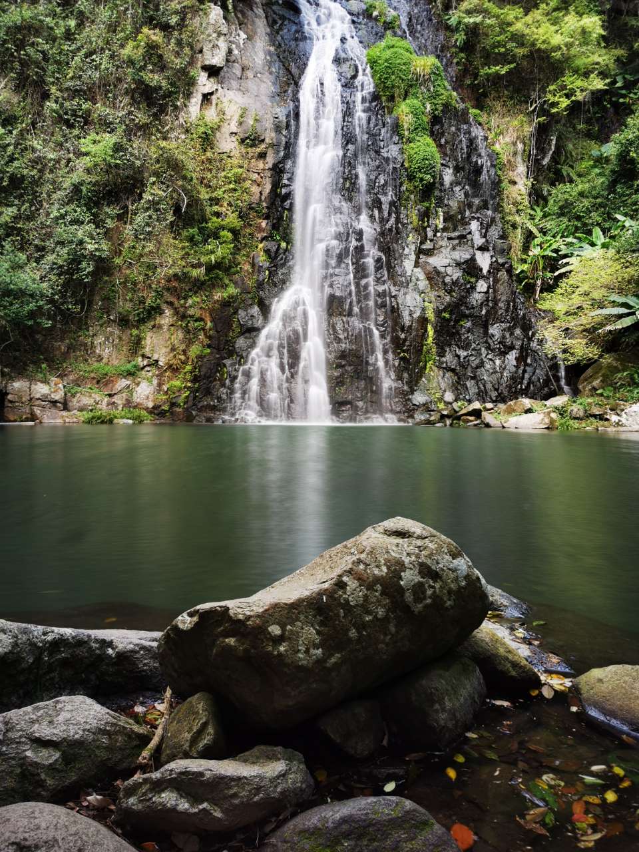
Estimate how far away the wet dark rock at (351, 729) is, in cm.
219.1
